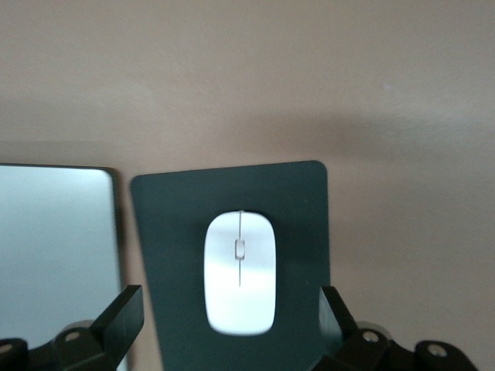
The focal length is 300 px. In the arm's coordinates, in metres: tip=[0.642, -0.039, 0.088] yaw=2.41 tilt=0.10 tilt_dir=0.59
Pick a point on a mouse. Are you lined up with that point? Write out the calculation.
Mouse: at (240, 272)
Spot straight below the gripper: (239, 249)
Error right in the picture ≈ 0.001 m
Error up in the picture ≈ -0.019 m
Picture right, in the arm's axes = (cos(yaw), sin(yaw)) = (cos(2.41), sin(2.41)) = (-0.744, 0.668)
Picture up, in the arm's axes = (-sin(yaw), cos(yaw)) = (-0.668, -0.744)
Move = error right * picture right + error up * picture up = 0.001 * (-0.744, 0.668) + (-0.019) * (-0.668, -0.744) = (0.012, 0.015) m
Target = tip + move = (0.642, -0.039) + (0.012, 0.015) = (0.654, -0.024) m
Length of the move = sqrt(0.012^2 + 0.015^2) = 0.019 m
Lined up (within 0.02 m)? 0.019 < 0.02, so yes
